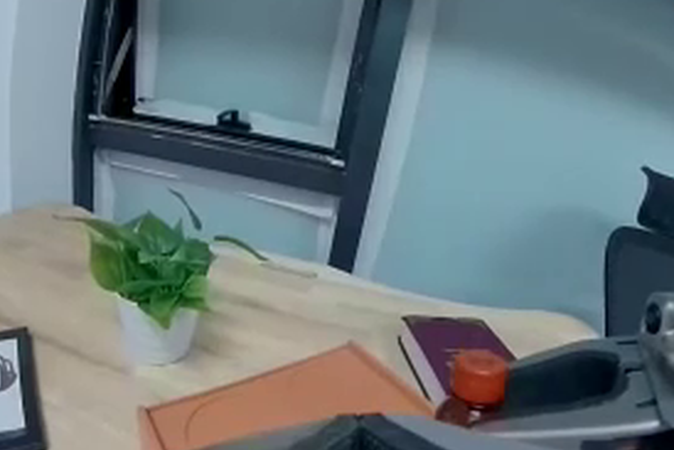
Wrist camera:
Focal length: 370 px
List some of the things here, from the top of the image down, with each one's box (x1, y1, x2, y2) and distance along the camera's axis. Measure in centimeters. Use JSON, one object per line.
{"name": "potted green plant", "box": [84, 189, 266, 366], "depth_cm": 40.3}
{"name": "dark red book", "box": [398, 315, 514, 406], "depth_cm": 51.4}

